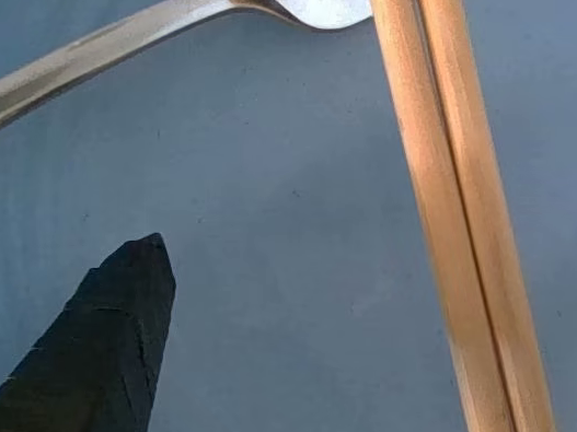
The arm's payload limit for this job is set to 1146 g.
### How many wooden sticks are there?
There are two wooden sticks.

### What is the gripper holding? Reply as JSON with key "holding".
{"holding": null}

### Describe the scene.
A pair of light brown wooden sticks, which look like chopsticks, lies side by side on a plain blue-grey surface at the right. Part of a shiny metal utensil is at the top left, running out of view. A dark, ridged gripper finger reaches in from the bottom left.

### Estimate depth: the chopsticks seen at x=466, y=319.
I'd say 10.8 cm.

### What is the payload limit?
1146 g

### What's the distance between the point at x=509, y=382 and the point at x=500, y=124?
5.9 cm or so.

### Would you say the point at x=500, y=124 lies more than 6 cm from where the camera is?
Yes.

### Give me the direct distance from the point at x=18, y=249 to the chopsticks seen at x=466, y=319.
Straight line: 8.3 cm.

